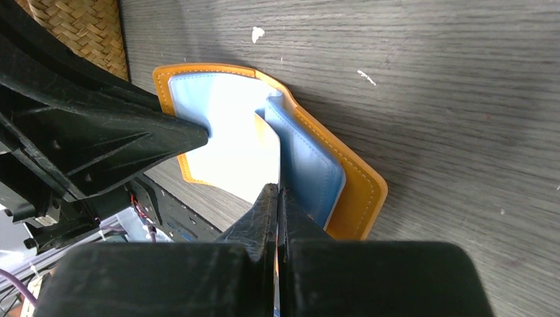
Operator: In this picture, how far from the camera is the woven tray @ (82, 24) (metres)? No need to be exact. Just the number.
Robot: 0.23
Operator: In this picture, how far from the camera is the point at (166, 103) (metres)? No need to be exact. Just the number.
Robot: 0.18
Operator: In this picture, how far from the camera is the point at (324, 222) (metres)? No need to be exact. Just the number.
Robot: 0.13
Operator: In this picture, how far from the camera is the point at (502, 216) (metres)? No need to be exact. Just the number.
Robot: 0.10
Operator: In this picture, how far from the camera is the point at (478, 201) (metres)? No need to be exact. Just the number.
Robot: 0.11
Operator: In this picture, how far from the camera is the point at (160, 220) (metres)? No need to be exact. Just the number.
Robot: 0.44
